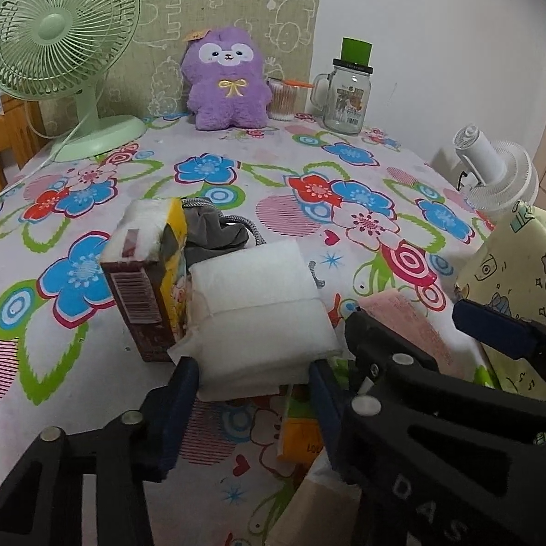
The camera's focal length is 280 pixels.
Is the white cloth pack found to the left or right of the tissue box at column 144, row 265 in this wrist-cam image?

right

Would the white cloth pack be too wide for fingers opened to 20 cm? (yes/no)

no

